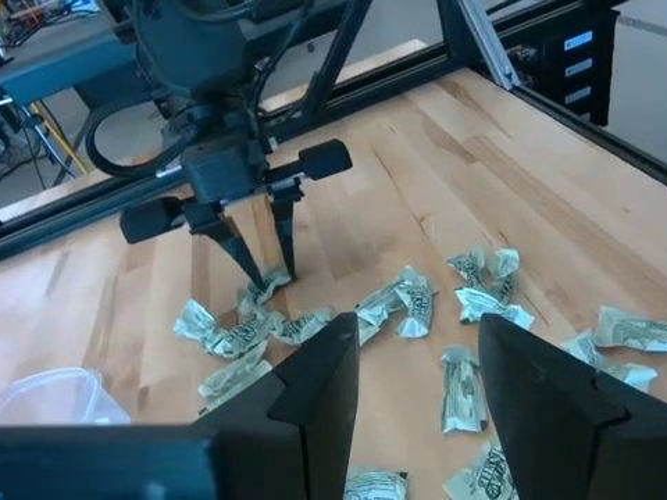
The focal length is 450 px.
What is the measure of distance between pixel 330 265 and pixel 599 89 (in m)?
0.602

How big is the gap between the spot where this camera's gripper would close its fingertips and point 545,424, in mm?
42

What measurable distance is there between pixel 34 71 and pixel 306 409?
3.462ft

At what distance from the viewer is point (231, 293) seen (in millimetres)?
417

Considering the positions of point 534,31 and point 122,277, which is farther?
point 534,31

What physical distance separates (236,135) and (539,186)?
0.255m

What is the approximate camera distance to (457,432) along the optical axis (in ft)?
0.823

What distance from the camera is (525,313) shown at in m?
0.280

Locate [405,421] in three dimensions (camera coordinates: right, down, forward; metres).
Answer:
(0.044, 0.104, 0.268)

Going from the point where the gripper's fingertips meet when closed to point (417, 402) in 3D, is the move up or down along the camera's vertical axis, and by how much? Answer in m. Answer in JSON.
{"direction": "down", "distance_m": 0.074}

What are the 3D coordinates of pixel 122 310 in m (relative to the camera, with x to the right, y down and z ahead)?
(-0.201, 0.058, 0.454)

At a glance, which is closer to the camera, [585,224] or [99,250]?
[585,224]

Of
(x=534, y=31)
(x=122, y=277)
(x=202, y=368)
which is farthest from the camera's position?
(x=534, y=31)

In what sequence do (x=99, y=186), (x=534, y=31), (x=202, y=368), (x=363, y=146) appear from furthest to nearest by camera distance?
(x=99, y=186)
(x=534, y=31)
(x=363, y=146)
(x=202, y=368)

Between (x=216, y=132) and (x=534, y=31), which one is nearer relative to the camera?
(x=216, y=132)

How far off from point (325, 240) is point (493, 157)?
0.185m

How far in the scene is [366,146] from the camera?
535 mm

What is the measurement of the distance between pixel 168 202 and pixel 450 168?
26.1cm

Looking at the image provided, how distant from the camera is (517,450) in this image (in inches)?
3.17

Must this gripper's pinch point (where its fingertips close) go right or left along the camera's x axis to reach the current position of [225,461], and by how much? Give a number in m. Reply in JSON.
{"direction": "left", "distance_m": 0.030}

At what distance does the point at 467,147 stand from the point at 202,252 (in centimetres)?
29.8

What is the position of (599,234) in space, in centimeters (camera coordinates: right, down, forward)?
(20.0, -1.2, 31.8)

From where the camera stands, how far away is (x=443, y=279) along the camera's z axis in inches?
13.41

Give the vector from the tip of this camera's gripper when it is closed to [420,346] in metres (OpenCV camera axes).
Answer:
(0.038, 0.046, 0.195)

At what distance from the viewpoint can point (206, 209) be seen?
364 millimetres

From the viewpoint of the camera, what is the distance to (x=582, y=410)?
0.059 m

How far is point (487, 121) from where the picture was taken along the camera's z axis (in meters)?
0.489
